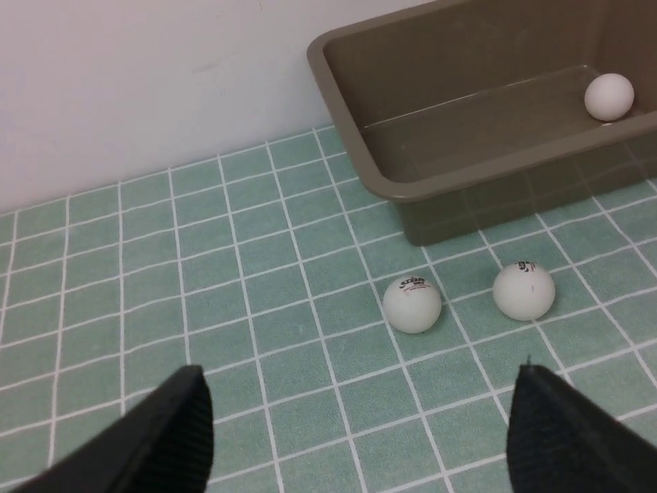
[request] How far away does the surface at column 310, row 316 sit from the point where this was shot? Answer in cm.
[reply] Approx. 45.8 centimeters.
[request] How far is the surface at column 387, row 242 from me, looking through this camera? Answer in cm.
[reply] Approx. 49.6 centimeters.
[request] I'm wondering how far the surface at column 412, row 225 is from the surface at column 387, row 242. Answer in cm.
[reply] Approx. 4.1 centimeters.
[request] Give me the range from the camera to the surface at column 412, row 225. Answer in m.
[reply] Approx. 0.459 meters.
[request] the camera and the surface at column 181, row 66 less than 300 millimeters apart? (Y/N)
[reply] N.
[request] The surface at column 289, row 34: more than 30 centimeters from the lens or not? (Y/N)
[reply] Y.
